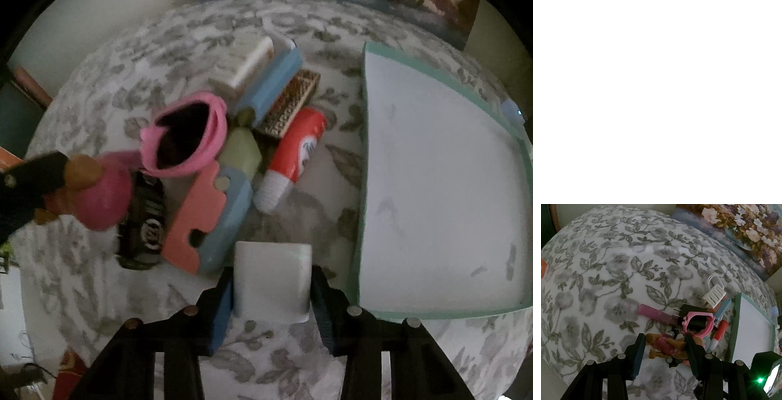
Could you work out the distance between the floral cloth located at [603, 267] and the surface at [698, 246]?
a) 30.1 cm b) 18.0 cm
a) 30.1 cm
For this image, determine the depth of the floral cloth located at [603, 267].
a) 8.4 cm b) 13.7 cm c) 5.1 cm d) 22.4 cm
d) 22.4 cm
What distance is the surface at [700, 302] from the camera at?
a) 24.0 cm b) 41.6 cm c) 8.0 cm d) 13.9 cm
a) 24.0 cm
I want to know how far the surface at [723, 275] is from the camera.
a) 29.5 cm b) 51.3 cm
a) 29.5 cm
